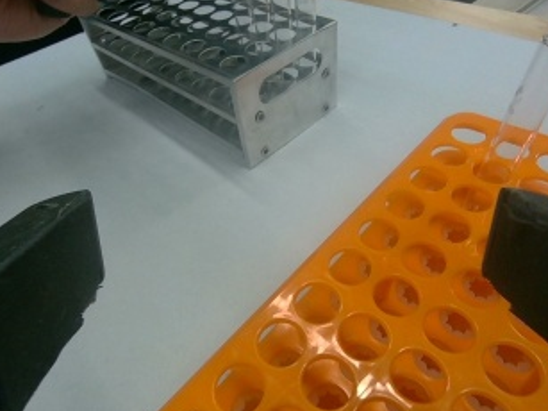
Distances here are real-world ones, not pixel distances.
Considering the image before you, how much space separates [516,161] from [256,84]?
0.513 ft

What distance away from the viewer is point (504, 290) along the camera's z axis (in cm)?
8.3

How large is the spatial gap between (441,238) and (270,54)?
0.160m

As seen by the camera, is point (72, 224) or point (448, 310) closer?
point (72, 224)

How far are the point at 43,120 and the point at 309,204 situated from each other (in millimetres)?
290

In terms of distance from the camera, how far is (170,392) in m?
0.188

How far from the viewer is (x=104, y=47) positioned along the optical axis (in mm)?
371

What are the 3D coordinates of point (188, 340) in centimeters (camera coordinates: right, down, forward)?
(-4.6, 7.2, 20.5)

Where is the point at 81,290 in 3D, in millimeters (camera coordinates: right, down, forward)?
(-39, 17, 77)

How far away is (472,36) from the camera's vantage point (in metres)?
0.385

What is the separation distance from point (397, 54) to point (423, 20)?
0.259 ft

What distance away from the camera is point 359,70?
36.9 centimetres

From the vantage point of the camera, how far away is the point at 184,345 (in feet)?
0.668

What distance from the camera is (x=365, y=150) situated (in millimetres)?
291

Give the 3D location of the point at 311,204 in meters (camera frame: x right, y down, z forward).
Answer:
(0.025, -0.001, 0.261)

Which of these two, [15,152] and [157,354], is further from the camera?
[15,152]

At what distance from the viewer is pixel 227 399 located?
140 mm

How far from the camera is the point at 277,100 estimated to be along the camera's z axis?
0.277 metres

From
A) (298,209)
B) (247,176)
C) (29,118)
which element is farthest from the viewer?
(29,118)

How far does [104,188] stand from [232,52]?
14.2 centimetres

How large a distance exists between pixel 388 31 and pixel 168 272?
343 mm

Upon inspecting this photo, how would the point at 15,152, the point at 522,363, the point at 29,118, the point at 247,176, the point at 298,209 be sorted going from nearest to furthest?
the point at 522,363, the point at 298,209, the point at 247,176, the point at 15,152, the point at 29,118

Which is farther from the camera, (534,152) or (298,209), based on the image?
(298,209)
